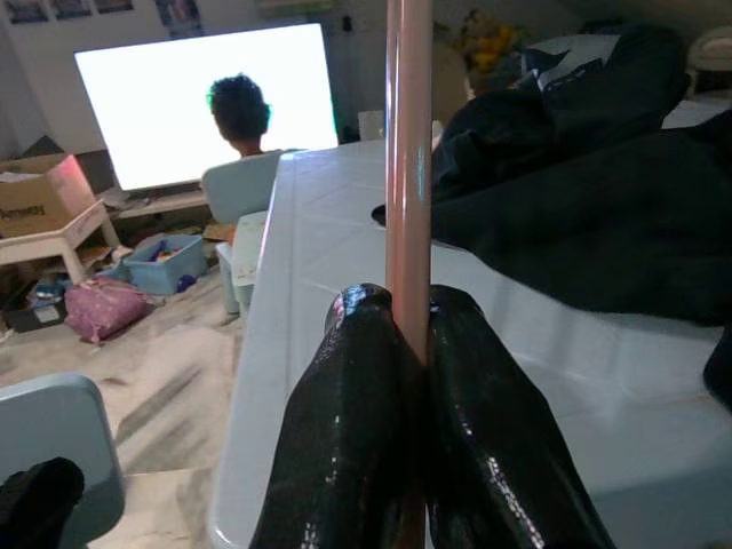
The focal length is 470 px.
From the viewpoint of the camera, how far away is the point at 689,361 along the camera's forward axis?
207 millimetres

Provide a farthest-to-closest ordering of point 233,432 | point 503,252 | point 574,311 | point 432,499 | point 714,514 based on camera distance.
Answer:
point 503,252 > point 574,311 > point 233,432 > point 714,514 > point 432,499

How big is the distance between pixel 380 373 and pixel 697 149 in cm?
30.5

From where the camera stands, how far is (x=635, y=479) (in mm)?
156

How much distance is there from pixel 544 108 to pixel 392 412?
37.2cm

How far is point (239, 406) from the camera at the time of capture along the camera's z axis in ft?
0.706

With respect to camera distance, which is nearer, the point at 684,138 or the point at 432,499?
the point at 432,499

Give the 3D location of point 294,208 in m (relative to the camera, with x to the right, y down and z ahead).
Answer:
(-0.084, -0.072, 0.521)

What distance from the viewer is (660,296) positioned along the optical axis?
0.799 feet

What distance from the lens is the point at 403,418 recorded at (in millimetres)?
61

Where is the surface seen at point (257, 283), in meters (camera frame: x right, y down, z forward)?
(-0.083, 0.007, 0.348)

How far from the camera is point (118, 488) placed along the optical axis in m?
0.489

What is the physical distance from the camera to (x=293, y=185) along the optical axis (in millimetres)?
615

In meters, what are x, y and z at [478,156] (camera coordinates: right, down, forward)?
(0.085, -0.092, 0.366)

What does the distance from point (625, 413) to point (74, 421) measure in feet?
1.551

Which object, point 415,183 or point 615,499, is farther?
point 615,499

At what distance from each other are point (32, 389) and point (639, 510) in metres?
0.489

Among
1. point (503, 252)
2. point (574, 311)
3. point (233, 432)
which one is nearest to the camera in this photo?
point (233, 432)

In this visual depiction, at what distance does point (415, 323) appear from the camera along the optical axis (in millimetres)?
75

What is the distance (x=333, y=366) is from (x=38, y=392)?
0.484m

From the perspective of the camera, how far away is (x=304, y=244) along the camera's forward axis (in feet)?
1.355

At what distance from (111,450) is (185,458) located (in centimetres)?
80.9

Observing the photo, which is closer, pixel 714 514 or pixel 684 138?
pixel 714 514
